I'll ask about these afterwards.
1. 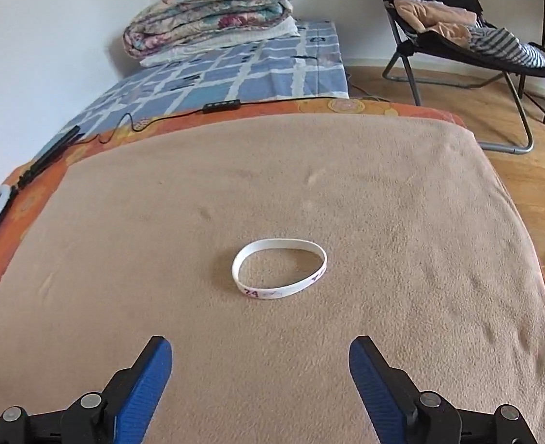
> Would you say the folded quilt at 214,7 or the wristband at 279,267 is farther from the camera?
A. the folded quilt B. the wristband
A.
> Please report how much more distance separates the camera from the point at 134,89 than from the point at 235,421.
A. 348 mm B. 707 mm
B.
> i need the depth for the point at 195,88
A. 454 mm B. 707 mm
B.
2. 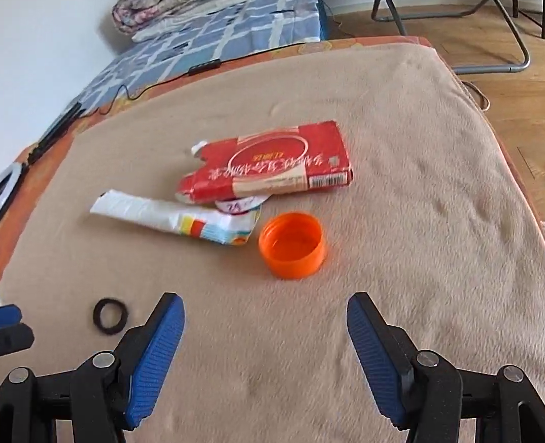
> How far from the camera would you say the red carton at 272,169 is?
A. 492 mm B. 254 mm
B.
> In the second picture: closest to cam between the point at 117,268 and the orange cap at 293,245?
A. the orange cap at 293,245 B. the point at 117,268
A.
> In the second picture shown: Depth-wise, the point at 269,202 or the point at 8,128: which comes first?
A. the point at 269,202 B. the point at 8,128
A.
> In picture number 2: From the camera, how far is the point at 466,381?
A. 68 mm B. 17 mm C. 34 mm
A.
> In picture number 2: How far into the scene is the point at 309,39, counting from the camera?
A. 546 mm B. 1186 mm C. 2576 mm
A.
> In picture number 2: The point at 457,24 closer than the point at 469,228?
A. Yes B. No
B.
